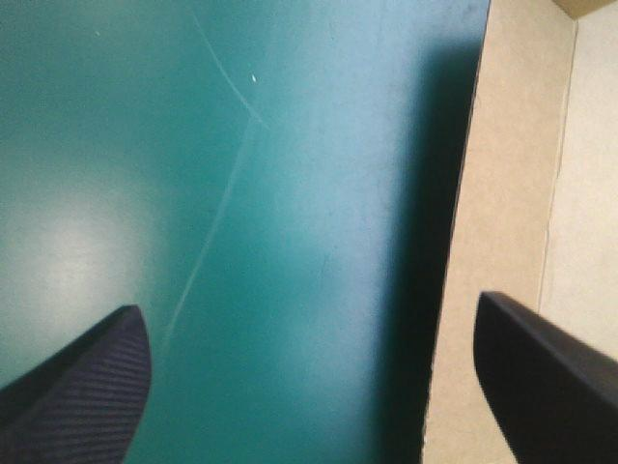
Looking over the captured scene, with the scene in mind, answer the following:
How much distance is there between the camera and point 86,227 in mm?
275

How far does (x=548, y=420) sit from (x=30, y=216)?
270 mm

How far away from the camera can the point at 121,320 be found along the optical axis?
0.345ft

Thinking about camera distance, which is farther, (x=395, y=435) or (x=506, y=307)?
(x=395, y=435)

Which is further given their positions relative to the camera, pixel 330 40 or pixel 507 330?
pixel 330 40

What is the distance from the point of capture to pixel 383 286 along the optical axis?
0.293 m

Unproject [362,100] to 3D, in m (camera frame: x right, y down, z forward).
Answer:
(0.036, -0.068, 0.301)

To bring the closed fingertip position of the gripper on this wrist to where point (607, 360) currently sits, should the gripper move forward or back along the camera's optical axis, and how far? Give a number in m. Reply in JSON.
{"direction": "back", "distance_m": 0.036}

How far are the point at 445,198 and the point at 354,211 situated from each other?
5.9 centimetres

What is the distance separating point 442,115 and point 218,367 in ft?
0.680

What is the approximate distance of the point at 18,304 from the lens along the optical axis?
0.263 metres

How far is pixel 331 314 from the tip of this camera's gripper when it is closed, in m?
0.173

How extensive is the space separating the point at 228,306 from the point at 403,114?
0.528ft

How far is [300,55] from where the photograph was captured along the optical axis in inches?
11.81

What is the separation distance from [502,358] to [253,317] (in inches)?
7.79

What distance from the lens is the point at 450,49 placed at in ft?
1.013

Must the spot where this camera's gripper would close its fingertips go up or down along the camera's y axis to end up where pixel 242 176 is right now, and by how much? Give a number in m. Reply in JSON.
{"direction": "up", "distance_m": 0.051}

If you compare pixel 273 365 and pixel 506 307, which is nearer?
pixel 506 307

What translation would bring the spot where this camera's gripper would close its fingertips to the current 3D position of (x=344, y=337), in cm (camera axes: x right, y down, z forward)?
(2.2, 4.7, 16.9)

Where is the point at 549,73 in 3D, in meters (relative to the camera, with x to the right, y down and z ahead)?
(0.157, -0.086, 0.309)

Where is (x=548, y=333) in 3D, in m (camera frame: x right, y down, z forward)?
(0.047, 0.025, 0.094)

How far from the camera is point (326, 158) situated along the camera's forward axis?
297 millimetres

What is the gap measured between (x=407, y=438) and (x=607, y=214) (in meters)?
0.190

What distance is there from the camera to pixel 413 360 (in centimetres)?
29.2

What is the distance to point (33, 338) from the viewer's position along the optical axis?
0.864ft
